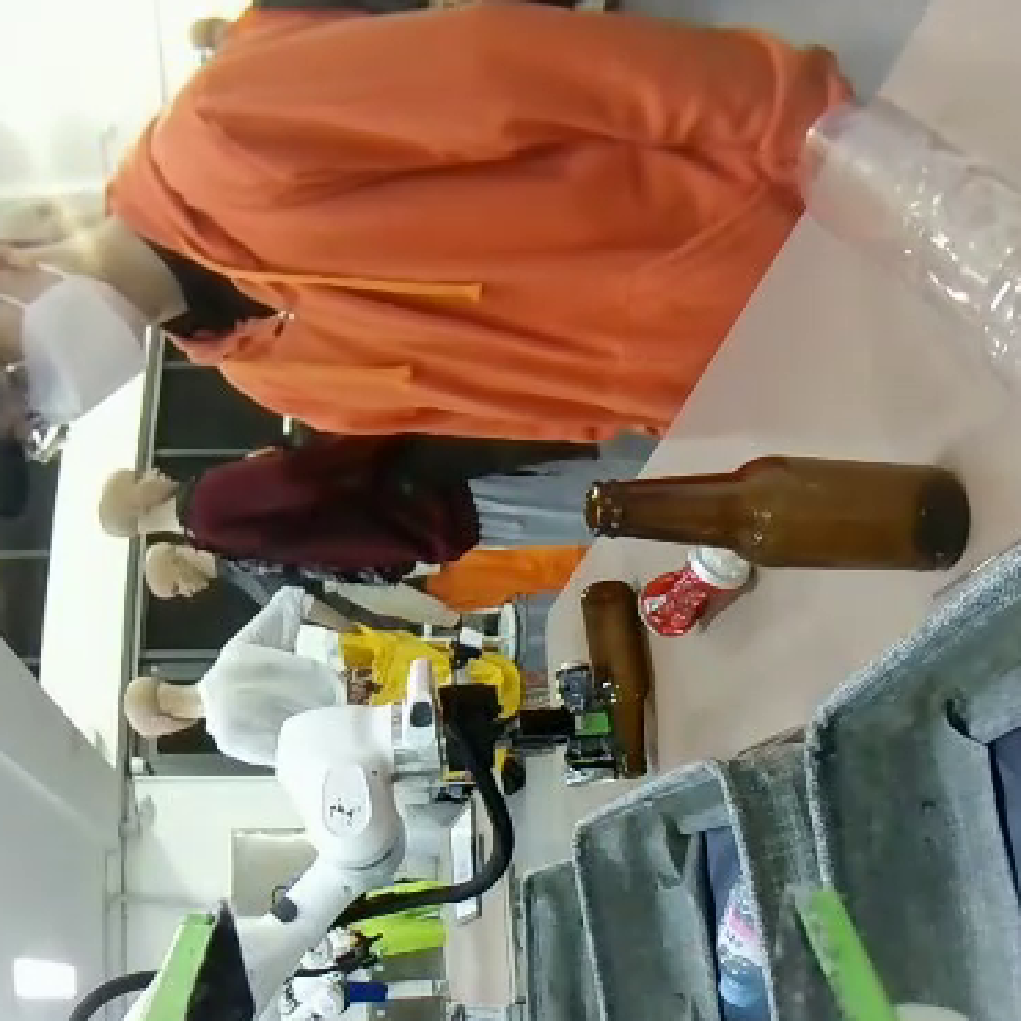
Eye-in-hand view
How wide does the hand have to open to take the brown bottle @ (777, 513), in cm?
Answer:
5cm
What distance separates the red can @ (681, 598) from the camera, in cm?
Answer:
76cm
